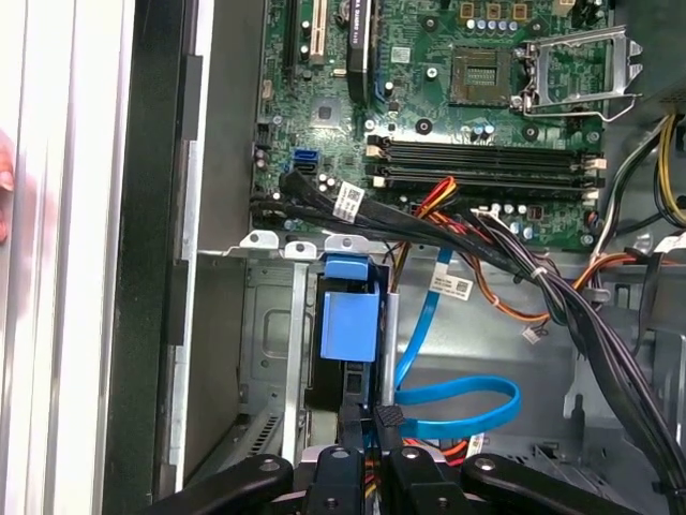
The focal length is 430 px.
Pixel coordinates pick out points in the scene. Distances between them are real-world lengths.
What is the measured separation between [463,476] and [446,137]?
9.80 inches

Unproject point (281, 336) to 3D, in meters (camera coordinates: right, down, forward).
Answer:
(-0.044, 0.055, 0.317)

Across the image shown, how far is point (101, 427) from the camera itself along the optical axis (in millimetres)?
334

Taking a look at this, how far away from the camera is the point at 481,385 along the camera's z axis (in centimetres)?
20.2

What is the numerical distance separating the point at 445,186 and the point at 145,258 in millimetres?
165

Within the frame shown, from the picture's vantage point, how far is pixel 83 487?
33.5cm

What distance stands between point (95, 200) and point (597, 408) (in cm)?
38.4

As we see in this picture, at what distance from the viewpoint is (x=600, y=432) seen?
0.278 meters

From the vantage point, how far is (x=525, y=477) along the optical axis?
9.7cm

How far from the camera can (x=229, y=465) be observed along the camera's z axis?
0.731 ft

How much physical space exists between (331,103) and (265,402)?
0.735ft

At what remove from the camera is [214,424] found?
0.246 m

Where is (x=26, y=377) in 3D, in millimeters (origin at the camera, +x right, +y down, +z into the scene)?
(-252, 92, 337)

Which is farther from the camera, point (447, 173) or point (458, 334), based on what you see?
point (458, 334)

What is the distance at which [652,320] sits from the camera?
23.0 centimetres

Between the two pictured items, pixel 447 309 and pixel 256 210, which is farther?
pixel 447 309

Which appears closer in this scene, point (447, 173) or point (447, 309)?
point (447, 173)
